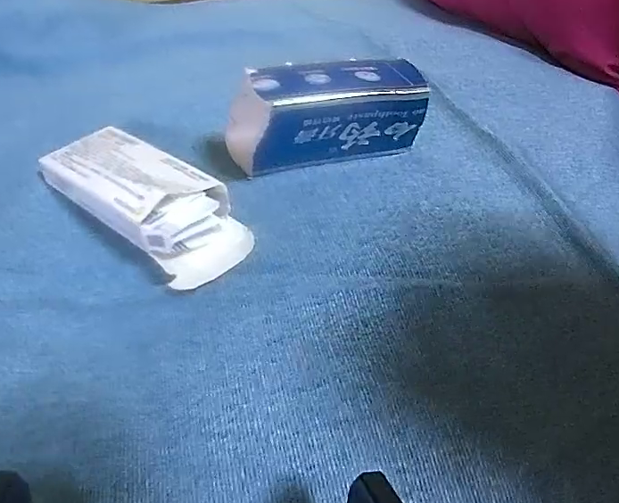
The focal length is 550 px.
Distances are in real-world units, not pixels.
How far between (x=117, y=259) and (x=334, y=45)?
0.914ft

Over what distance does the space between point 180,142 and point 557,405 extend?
22.3 centimetres

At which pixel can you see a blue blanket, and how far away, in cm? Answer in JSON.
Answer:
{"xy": [98, 441], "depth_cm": 14.9}

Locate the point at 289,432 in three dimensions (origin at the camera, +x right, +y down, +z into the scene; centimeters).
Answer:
(-0.5, 5.3, 15.6)

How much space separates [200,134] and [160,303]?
0.13 m

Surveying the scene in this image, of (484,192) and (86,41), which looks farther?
(86,41)

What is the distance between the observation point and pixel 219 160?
0.901ft

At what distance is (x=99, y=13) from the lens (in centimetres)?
49.2

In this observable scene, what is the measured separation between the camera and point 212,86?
0.35m

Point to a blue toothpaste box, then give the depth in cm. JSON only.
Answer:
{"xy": [330, 119], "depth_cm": 23.8}

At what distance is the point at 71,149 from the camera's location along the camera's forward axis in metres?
0.26

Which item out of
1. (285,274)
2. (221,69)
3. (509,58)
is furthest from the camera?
(509,58)

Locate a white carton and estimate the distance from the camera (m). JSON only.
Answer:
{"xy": [143, 195], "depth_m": 0.212}

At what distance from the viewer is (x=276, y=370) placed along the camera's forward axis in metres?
0.17

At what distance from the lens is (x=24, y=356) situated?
173 mm

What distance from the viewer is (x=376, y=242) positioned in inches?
8.87

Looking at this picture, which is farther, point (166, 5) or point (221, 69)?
point (166, 5)

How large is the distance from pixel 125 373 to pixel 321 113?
5.31 inches

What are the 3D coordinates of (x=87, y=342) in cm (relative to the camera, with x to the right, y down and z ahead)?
(-7.8, 3.2, 18.0)

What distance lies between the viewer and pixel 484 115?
0.32m
